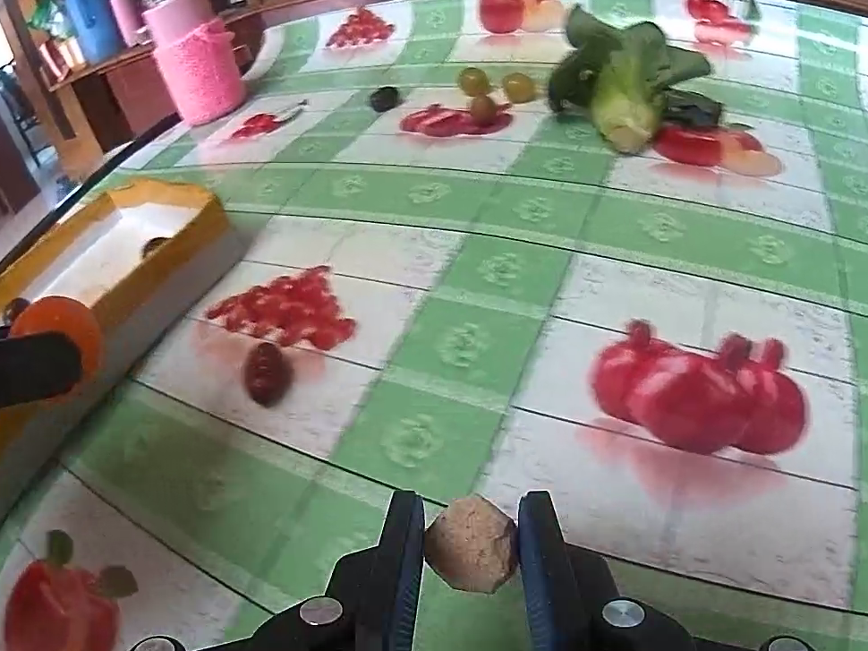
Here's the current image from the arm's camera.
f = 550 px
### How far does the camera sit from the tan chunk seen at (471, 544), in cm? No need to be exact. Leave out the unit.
11

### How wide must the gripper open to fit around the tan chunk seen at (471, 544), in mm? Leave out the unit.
22

